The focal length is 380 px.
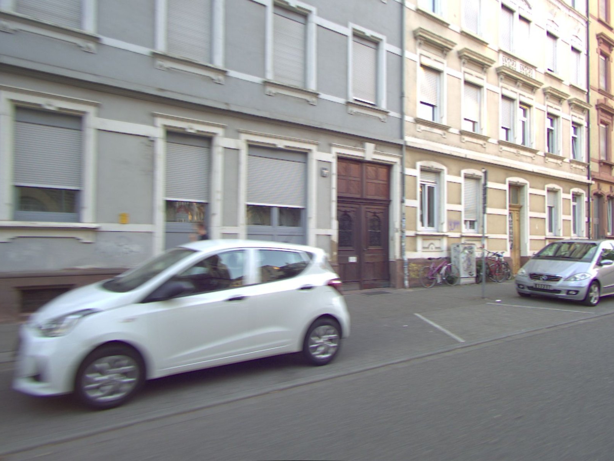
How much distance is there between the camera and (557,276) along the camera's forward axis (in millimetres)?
9475

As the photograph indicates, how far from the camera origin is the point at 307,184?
33.1ft

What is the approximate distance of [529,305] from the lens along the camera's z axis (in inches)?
350

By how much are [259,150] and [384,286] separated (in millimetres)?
5448

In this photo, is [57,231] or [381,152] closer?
[57,231]

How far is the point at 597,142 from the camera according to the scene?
20.8m

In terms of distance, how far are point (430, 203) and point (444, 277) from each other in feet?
8.29

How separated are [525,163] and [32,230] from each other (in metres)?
17.3

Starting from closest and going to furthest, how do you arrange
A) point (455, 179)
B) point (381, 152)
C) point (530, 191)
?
point (381, 152) → point (455, 179) → point (530, 191)

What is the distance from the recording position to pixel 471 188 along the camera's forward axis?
14.4m

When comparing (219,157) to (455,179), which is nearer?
(219,157)

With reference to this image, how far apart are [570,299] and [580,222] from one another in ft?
38.9

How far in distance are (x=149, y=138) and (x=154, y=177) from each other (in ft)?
2.57

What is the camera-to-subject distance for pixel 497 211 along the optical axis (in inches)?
590

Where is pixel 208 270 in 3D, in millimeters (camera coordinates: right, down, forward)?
(-1375, 529, 5235)

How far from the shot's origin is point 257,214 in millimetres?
9926

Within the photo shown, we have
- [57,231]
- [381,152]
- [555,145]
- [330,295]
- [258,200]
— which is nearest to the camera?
[330,295]

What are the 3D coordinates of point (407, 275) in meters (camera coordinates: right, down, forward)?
(3.18, 1.37, 12.01)

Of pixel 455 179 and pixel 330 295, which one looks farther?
pixel 455 179

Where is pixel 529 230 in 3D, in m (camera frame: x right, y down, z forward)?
(9.62, 0.01, 16.45)

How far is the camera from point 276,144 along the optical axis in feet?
31.4

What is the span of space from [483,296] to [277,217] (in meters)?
5.86

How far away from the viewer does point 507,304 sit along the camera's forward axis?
29.4ft
